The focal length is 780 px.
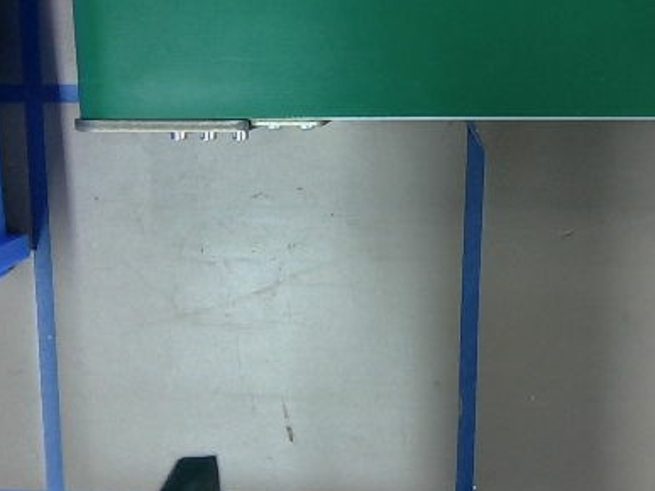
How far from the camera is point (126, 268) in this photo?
1.488 feet

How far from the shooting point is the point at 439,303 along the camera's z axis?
1.442 ft

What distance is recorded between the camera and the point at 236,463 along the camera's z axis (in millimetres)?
474

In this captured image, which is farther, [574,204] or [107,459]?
[107,459]

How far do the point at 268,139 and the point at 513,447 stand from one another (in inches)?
8.85

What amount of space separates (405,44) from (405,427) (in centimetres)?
22.6

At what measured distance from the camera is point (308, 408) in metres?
0.46

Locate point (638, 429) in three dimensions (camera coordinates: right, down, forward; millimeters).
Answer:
(179, 106, 444)

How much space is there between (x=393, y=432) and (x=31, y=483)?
0.21 metres

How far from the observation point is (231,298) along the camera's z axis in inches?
17.77

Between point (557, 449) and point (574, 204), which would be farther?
point (557, 449)

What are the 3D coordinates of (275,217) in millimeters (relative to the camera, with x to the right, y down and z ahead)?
(-29, -16, 438)

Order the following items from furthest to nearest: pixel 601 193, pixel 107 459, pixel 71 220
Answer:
1. pixel 107 459
2. pixel 71 220
3. pixel 601 193

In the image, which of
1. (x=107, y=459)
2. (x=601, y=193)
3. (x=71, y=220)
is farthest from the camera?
(x=107, y=459)

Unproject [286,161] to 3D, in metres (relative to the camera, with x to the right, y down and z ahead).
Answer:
(-0.022, -0.046, 0.430)

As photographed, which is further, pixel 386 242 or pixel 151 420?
pixel 151 420

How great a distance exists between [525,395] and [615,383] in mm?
51

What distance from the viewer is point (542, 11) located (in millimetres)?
331

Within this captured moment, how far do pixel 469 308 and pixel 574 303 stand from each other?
2.31 inches

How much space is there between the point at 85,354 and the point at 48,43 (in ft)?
0.57

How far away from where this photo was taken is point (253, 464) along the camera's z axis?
1.552ft

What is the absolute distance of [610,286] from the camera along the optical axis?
42.7 cm

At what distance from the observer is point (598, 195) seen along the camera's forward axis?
0.42m
